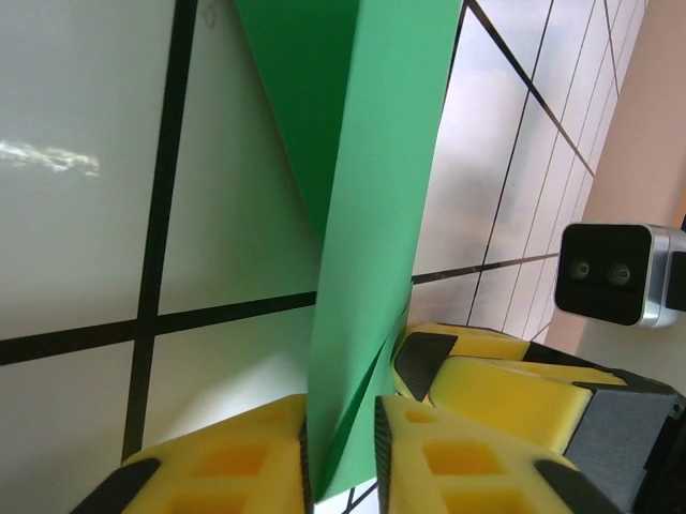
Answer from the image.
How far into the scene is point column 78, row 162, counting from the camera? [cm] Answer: 6.0 centimetres
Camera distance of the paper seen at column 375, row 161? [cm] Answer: 7.9 centimetres
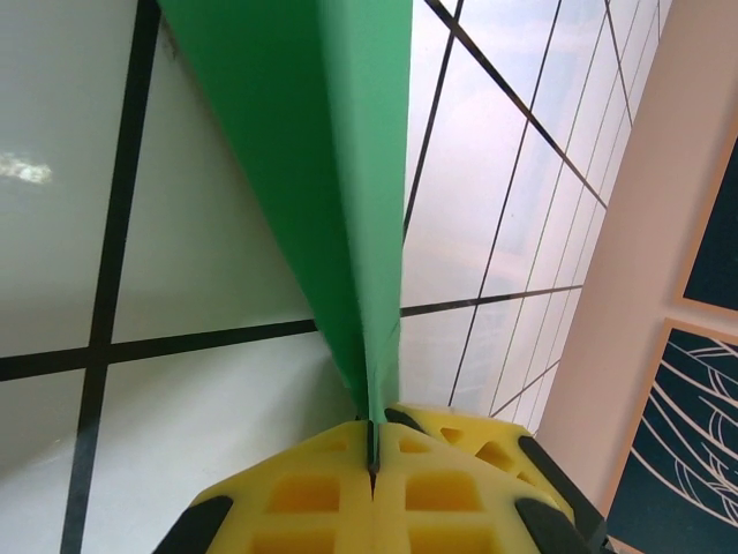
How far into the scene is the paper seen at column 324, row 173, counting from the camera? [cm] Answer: 10.3 centimetres
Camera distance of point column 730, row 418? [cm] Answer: 56.7 centimetres
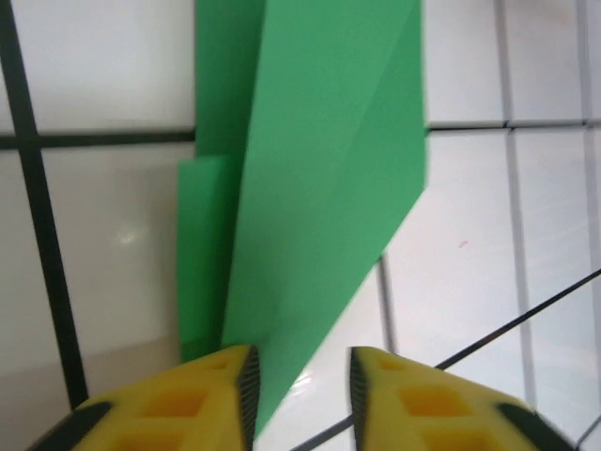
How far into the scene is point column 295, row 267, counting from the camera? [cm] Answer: 11.1 centimetres
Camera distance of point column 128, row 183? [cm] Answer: 9.0 centimetres
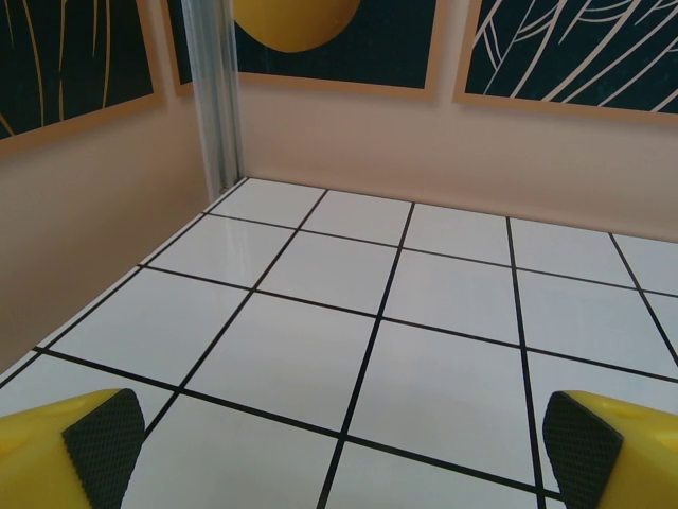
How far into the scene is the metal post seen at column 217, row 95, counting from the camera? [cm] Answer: 47.7 centimetres
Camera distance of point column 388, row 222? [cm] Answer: 42.6 centimetres
